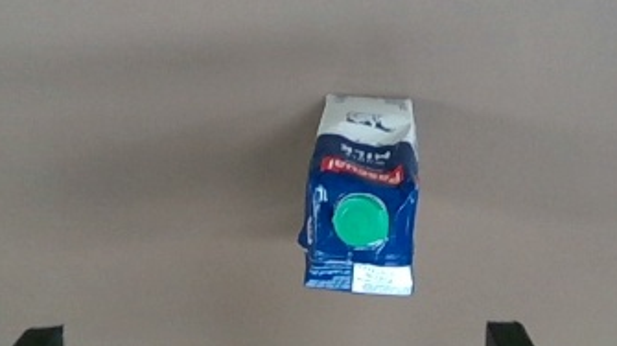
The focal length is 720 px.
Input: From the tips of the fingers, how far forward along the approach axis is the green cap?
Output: Still 0.289 m.
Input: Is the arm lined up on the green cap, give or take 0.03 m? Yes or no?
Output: No
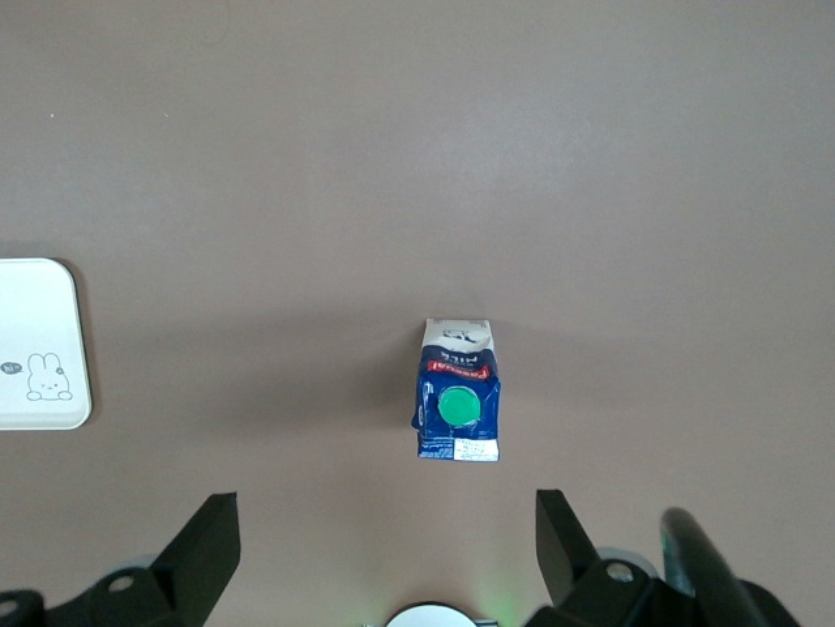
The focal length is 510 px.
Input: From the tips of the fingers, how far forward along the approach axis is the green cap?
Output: Still 0.266 m.
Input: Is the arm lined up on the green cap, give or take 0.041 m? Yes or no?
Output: No
